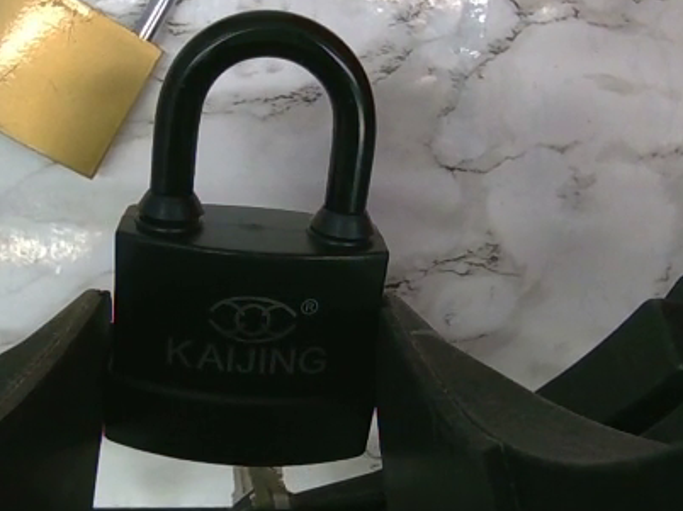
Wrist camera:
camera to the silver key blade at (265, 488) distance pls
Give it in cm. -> 17.3 cm
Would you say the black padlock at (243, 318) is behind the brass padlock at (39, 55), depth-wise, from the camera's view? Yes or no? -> No
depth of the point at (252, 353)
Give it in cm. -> 12.7 cm
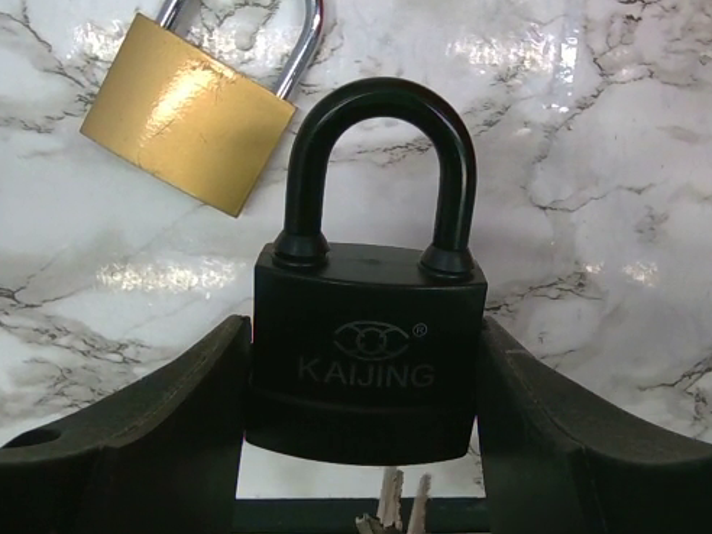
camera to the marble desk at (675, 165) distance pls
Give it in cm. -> 24.2 cm
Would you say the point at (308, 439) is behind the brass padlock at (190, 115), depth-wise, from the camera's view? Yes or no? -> No
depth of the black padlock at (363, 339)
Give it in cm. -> 12.5 cm
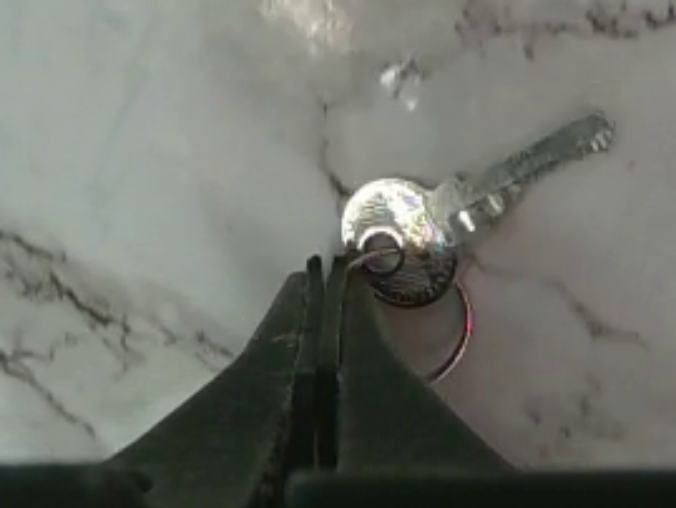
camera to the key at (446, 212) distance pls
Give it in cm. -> 14.7 cm
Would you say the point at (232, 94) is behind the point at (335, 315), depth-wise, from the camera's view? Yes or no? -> Yes
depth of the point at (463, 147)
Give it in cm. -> 14.3 cm
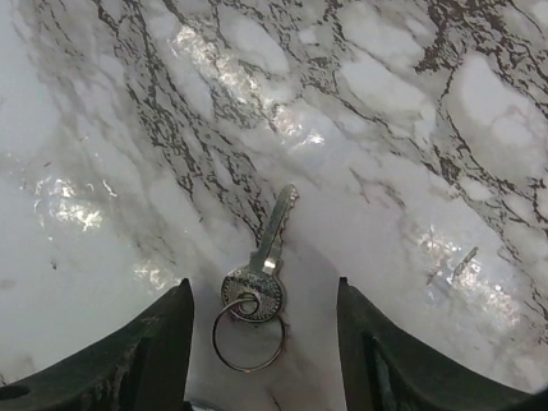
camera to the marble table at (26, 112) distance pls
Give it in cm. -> 15.9 cm
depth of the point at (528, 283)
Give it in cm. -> 14.9 cm
